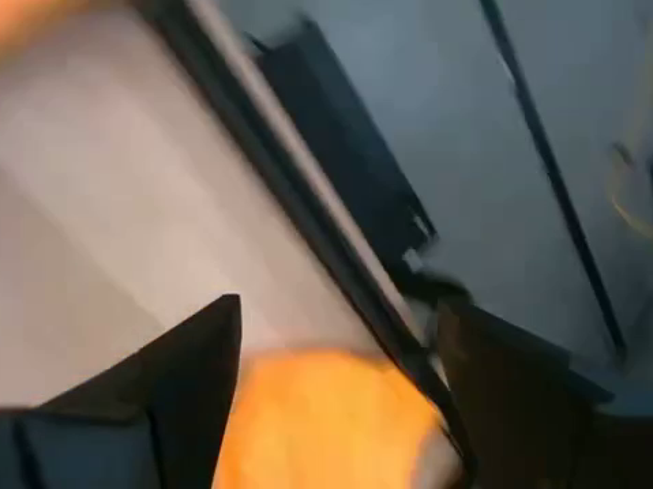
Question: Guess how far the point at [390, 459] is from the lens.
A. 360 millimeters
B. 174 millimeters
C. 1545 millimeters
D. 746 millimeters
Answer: A. 360 millimeters

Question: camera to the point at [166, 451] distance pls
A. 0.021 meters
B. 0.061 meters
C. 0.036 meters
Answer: B. 0.061 meters

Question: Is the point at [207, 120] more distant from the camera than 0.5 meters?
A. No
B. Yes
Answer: A. No

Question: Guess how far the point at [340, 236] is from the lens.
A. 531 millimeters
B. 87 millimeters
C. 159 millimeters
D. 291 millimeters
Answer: D. 291 millimeters

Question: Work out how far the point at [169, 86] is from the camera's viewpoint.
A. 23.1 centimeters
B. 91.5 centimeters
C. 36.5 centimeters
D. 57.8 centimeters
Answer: A. 23.1 centimeters

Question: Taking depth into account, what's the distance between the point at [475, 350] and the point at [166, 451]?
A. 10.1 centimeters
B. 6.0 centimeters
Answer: B. 6.0 centimeters

